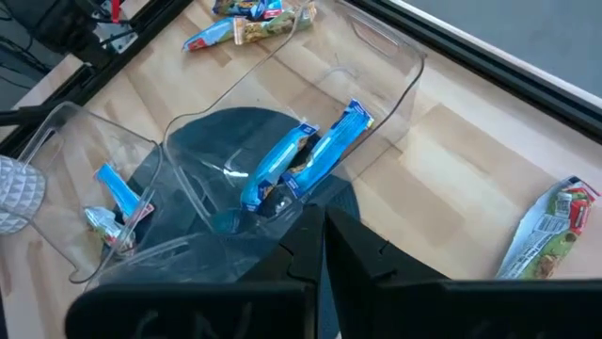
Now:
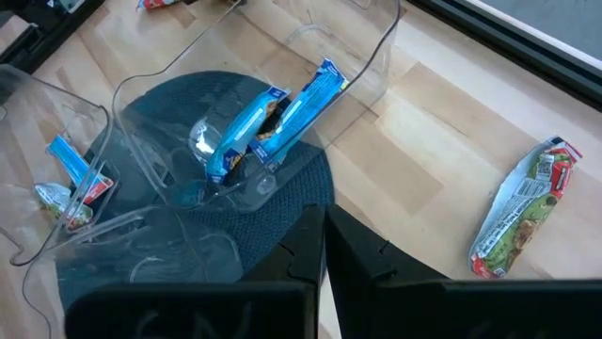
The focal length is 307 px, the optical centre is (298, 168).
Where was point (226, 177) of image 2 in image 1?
[260, 206]
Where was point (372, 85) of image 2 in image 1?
[398, 124]
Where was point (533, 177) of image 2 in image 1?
[552, 214]
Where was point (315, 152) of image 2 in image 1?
[343, 184]
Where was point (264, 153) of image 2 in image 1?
[296, 185]
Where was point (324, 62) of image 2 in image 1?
[352, 102]
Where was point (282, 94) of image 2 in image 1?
[312, 130]
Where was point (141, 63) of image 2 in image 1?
[181, 98]
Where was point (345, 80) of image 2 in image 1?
[371, 118]
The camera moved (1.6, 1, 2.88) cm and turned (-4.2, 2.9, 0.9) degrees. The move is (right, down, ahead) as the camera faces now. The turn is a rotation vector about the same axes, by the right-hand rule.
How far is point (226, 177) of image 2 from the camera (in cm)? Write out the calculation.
Match in image 1: (260, 206)
Lens distortion: small
Without the rotation = (260, 206) rotated by (4.2, -2.9, -0.9) degrees = (245, 184)
Shift in x = 245 − 226 = 19 px
Pixels from centre = 245 − 298 = -53 px
Depth = (focal length × move right − pixels from centre × move ahead) / shift = (307 × 1.6 − (-53) × 2.88) / 19 = (491.2 − (-152.64)) / 19 = 643.84 / 19 = 33.9 cm
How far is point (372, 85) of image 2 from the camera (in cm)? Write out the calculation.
Match in image 1: (398, 124)
Lens distortion: small
Without the rotation = (398, 124) rotated by (4.2, -2.9, -0.9) degrees = (381, 100)
Shift in y = 100 − 85 = 15 px
Pixels from centre = 100 − 168 = -68 px
Depth = (focal length × move down − pixels from centre × move ahead) / shift = (307 × 1 − (-68) × 2.88) / 15 = (307 − (-195.84)) / 15 = 502.84 / 15 = 33.5 cm
